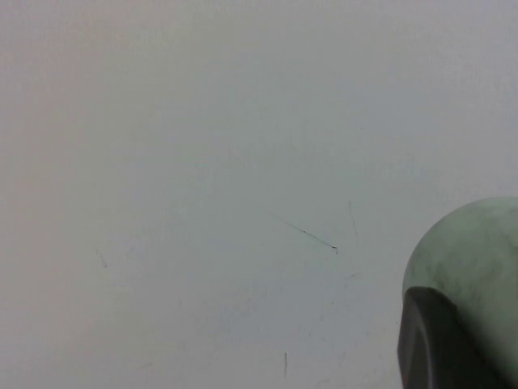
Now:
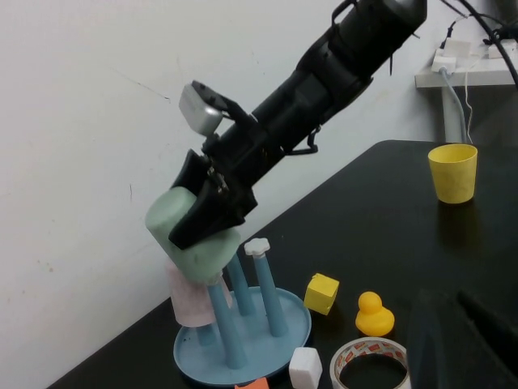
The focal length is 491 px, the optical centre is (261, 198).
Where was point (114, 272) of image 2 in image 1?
out of view
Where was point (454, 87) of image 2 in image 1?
out of view
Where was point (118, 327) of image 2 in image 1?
out of view
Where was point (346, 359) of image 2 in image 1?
out of view
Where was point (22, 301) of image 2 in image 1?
out of view
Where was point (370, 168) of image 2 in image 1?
out of view
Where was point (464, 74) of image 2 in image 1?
out of view
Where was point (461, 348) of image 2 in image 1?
on the gripper
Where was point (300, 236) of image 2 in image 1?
out of view
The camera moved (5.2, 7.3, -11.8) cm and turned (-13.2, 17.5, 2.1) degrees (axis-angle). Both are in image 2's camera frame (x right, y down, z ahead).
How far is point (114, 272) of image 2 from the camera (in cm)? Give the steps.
In image 1: out of view, so can't triangulate
Depth ≈ 73.5 cm
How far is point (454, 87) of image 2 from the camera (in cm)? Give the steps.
In image 1: out of view, so can't triangulate
Depth ≈ 132.0 cm
